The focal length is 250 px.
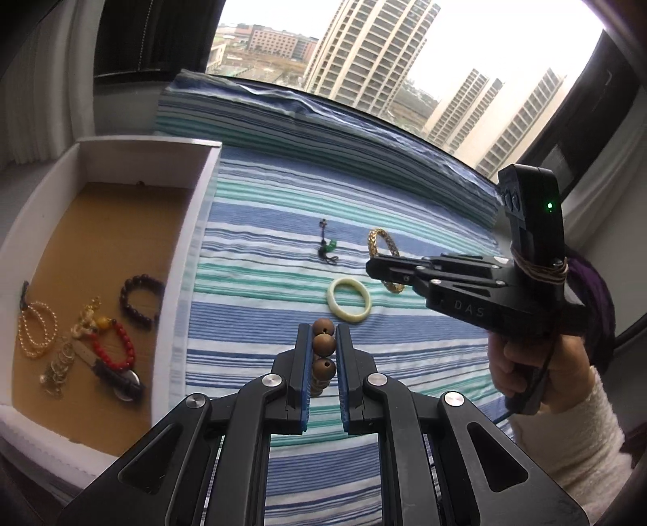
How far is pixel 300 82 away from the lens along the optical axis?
58.0 centimetres

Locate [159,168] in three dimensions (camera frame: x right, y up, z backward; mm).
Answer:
(-288, 175, -349)

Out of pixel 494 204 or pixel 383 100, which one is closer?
pixel 383 100

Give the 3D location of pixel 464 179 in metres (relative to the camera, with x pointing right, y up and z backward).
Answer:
(0.486, 0.297, -0.715)

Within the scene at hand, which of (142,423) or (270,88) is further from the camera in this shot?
(270,88)

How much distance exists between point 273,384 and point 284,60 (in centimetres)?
76.1

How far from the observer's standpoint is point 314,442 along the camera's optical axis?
25.0 cm

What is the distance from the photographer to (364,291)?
1.345 ft

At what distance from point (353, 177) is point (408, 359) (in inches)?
18.67

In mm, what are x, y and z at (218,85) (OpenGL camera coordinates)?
(-254, 444, -456)

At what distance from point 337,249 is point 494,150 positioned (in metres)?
0.964

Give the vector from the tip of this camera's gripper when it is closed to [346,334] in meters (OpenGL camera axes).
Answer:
(0.012, 0.004, 0.019)

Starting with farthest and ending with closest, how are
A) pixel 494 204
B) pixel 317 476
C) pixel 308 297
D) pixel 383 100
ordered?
pixel 494 204 > pixel 383 100 > pixel 308 297 > pixel 317 476

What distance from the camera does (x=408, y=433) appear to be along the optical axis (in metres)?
0.054

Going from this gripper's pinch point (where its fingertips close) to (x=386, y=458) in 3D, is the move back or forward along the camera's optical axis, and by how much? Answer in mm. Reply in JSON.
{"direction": "back", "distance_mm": 81}

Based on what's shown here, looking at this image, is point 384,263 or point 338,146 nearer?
point 384,263

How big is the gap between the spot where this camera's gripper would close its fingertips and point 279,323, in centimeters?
21.2

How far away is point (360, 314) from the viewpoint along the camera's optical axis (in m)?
0.375

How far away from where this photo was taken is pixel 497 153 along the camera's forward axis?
0.842 m

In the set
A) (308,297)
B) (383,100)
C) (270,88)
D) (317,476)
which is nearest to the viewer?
(317,476)

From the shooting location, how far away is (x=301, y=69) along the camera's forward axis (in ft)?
1.793

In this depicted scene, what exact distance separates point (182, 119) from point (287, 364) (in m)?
0.618

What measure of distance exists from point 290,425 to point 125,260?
1.160 feet

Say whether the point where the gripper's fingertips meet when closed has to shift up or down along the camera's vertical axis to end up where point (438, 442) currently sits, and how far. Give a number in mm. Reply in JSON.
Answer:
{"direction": "down", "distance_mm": 20}

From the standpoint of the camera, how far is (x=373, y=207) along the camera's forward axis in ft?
1.913

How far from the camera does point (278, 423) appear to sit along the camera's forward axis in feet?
0.218

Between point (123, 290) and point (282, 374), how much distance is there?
29.8cm
